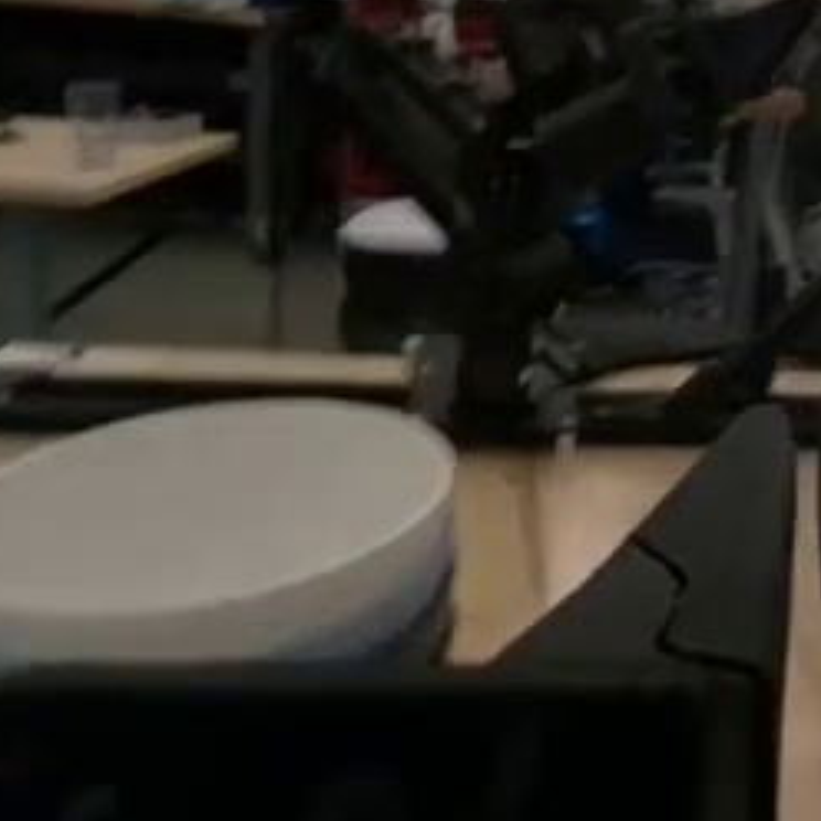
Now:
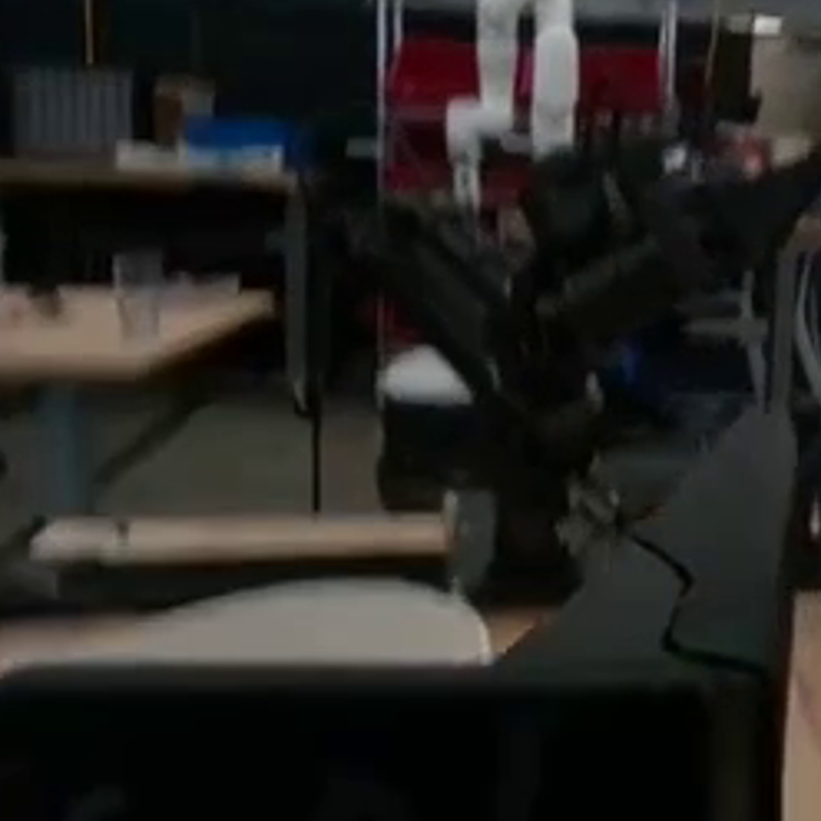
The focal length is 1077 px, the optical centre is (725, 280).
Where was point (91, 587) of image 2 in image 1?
[43, 400]
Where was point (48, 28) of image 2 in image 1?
out of view
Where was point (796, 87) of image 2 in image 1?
out of view
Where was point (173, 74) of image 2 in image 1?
out of view
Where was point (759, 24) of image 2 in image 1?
out of view
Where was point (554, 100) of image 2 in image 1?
out of view
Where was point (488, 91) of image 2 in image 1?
out of view
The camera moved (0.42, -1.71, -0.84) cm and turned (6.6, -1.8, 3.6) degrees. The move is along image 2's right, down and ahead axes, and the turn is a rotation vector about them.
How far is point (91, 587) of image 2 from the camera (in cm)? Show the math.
Match in image 1: (43, 400)
Lens distortion: too large to triangulate
Depth by eye ~ 78.2 cm
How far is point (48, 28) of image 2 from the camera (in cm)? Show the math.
Match in image 1: out of view, so can't triangulate
Depth by eye ~ 467.2 cm
